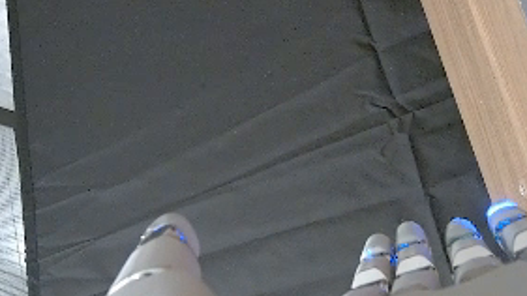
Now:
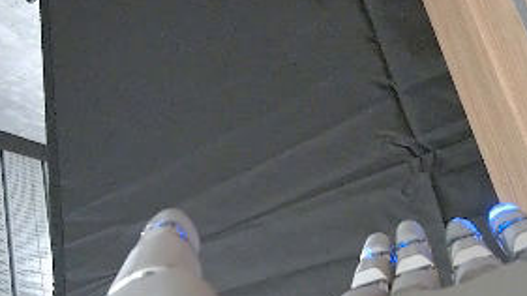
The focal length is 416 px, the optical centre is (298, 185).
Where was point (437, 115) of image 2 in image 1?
[417, 74]
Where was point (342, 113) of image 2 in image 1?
[320, 73]
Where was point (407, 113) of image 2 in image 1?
[387, 73]
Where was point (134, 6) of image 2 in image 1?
out of view
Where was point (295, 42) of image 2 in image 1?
out of view
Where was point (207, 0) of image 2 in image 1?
out of view
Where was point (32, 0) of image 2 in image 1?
out of view
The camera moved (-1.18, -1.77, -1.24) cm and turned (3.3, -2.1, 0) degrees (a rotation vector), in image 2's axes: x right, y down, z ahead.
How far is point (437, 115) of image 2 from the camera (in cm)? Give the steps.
Match in image 1: (417, 74)
Lens distortion: small, but non-square pixels can throw off triangulation
Depth ~ 63.8 cm
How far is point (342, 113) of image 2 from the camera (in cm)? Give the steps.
Match in image 1: (320, 73)
Lens distortion: small, but non-square pixels can throw off triangulation
Depth ~ 70.3 cm
